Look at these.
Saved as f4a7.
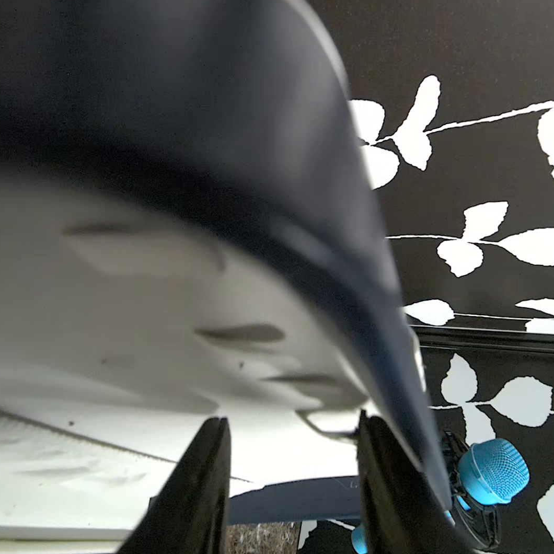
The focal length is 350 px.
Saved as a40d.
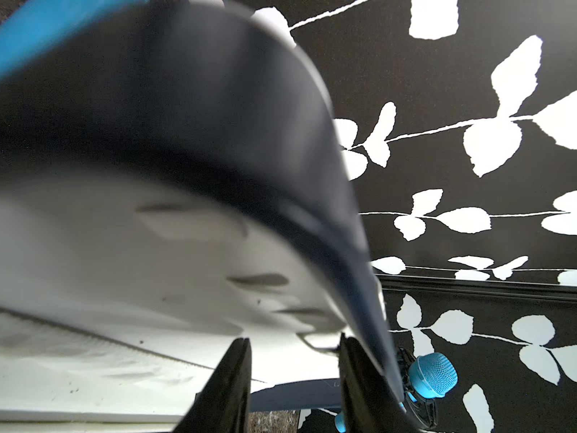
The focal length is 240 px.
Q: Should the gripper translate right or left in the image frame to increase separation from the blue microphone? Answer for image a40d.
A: Left
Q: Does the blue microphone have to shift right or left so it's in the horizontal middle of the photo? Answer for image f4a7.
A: Left
